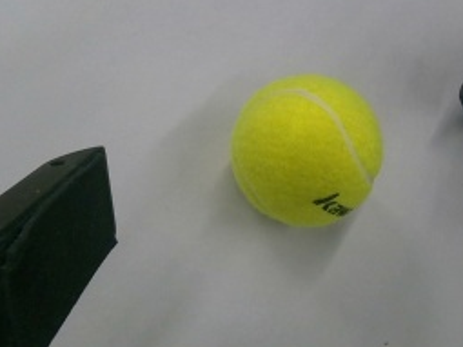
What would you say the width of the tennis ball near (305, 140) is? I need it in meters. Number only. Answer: 0.060
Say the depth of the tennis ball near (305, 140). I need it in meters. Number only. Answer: 0.146
